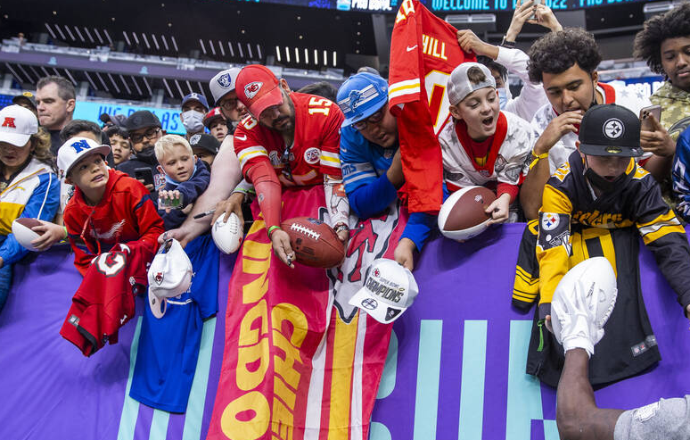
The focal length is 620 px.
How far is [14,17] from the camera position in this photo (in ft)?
91.6

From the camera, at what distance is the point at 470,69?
3.28 metres

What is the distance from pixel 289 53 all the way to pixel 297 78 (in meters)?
4.98

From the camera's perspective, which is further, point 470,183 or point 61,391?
point 61,391

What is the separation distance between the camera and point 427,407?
124 inches

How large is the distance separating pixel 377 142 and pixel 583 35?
132 centimetres

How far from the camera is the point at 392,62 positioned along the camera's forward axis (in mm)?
3527

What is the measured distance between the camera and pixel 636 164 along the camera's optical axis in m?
2.74

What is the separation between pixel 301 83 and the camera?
2495 cm

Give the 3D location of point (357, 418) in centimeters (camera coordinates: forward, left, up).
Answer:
(328, -7, -105)

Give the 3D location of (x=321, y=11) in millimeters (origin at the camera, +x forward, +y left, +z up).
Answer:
(24959, 879, 8258)

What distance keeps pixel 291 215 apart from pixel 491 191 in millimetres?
1329

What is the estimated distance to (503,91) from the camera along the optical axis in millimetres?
5621

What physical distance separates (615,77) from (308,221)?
2191 centimetres

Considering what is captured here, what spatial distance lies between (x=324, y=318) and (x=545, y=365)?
4.40 feet

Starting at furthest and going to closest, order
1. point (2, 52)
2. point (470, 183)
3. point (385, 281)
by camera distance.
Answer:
1. point (2, 52)
2. point (470, 183)
3. point (385, 281)

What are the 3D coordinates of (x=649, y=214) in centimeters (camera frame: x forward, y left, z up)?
(267, -138, 3)

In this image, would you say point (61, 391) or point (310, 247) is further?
point (61, 391)

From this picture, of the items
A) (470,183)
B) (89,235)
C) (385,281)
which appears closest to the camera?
(385,281)

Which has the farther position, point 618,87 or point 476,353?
point 618,87

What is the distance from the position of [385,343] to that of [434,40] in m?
1.84

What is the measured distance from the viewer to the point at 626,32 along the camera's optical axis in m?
24.1

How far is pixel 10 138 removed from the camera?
4781mm
